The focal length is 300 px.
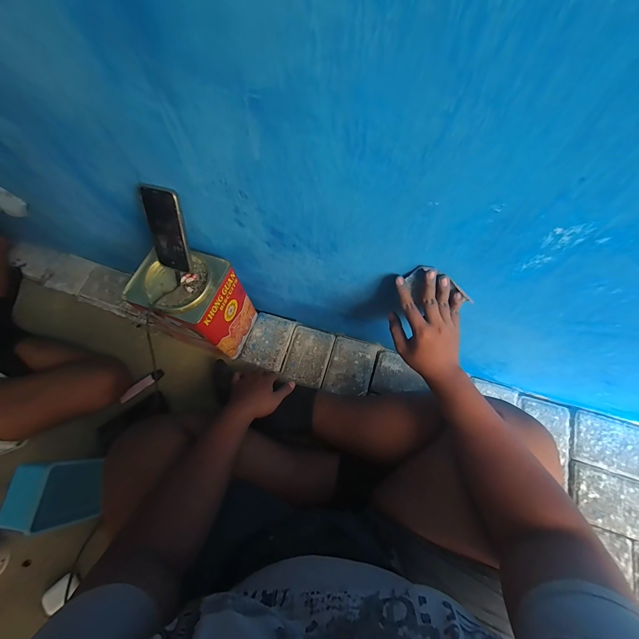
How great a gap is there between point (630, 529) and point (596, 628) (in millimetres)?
536

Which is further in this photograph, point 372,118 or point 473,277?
point 473,277

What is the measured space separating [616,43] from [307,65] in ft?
0.68

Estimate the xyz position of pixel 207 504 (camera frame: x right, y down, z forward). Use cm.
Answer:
(-16.5, 27.2, 43.4)

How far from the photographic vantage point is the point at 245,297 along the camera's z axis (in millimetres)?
680

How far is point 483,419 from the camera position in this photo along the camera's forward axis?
0.41 m

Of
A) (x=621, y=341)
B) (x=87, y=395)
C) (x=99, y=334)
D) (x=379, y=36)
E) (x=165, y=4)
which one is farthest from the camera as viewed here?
(x=99, y=334)

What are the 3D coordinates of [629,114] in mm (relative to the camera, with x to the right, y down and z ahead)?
(217, -143, 207)

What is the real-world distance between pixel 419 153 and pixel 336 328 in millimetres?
513

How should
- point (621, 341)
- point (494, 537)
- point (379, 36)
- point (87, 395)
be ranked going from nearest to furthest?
point (379, 36)
point (494, 537)
point (621, 341)
point (87, 395)

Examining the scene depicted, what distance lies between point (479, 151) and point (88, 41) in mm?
398

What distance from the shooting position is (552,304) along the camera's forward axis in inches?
15.79

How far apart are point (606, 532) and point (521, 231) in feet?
2.14

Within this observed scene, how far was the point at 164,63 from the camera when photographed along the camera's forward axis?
0.944 feet

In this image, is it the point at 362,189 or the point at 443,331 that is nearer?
the point at 362,189

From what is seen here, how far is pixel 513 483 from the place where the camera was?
0.36 meters

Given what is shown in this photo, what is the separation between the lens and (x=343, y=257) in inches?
18.30

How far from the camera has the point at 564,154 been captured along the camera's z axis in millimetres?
239

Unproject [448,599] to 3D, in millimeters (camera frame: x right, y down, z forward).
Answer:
(117, 255, 269)

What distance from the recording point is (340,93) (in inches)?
10.20

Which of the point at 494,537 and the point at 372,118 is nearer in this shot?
the point at 372,118

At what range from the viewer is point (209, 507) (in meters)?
0.43

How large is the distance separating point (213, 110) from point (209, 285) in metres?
0.31
